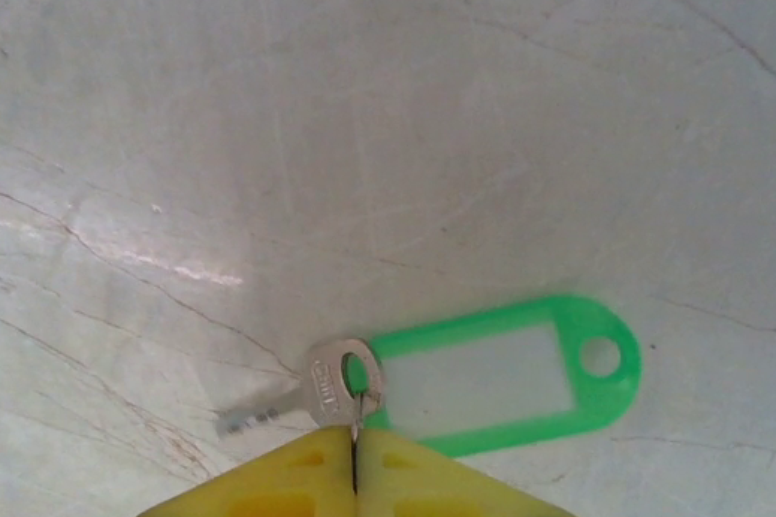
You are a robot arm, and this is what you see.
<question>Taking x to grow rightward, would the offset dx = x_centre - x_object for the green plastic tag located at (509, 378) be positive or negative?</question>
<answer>negative</answer>
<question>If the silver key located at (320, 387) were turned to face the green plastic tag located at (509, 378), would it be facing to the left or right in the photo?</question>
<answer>right</answer>
